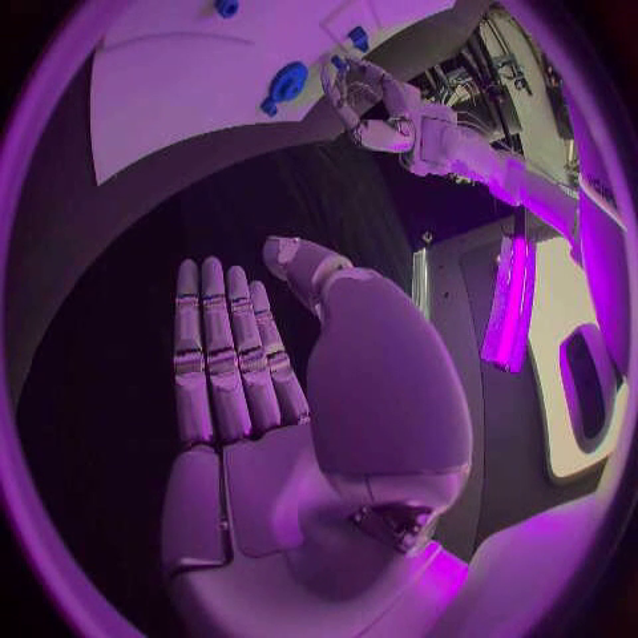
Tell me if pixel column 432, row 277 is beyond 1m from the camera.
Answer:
Yes.
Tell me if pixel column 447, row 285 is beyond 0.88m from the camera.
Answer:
Yes.
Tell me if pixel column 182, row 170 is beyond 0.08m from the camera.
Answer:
Yes.
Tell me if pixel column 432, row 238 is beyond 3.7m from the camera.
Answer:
No.
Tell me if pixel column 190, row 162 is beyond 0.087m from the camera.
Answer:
Yes.
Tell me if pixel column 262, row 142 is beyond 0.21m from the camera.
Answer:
Yes.
